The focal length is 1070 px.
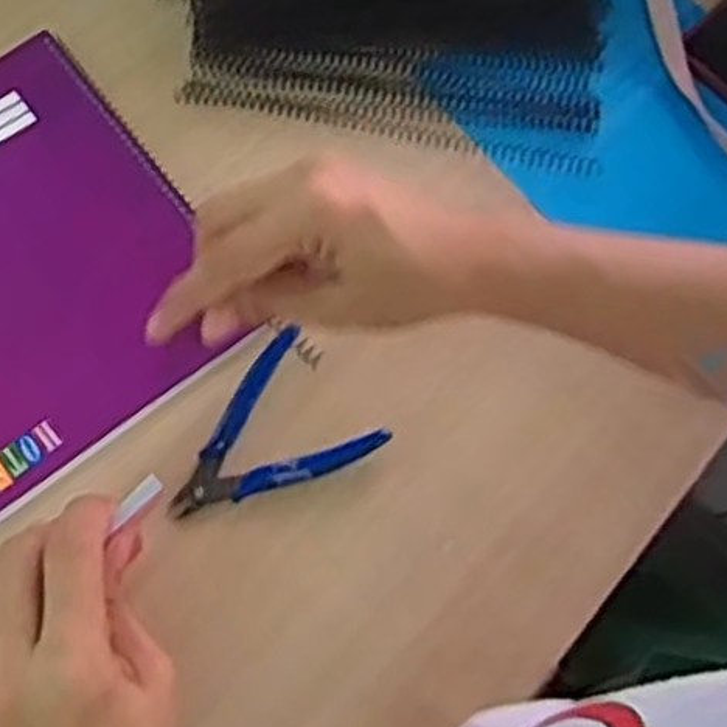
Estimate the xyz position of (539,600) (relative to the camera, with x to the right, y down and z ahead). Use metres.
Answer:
(0.100, 0.136, 0.689)

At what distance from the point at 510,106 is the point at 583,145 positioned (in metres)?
0.058

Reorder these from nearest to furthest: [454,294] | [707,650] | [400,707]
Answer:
1. [454,294]
2. [400,707]
3. [707,650]

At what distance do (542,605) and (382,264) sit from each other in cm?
33.1

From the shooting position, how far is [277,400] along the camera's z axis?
0.660m

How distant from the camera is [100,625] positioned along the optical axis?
0.362 meters

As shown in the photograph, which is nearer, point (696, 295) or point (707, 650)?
point (696, 295)

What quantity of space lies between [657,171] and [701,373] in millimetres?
348

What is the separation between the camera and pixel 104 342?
0.652 meters

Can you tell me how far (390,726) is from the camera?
0.658m

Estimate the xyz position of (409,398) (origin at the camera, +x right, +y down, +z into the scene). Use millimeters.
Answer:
(26, 19, 679)

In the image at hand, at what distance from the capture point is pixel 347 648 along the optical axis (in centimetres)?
66.0

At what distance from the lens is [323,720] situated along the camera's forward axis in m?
0.652

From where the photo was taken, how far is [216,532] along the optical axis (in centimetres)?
64.5

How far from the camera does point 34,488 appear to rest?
62.1cm

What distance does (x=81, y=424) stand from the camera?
24.93 inches

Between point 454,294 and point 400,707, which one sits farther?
point 400,707

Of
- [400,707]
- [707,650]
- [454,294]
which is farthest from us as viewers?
[707,650]

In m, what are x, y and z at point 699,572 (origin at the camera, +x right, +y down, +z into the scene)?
(0.432, 0.264, 1.560)

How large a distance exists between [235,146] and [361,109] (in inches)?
3.84

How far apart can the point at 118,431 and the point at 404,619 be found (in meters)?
0.199

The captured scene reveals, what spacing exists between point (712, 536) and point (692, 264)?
4.421 feet
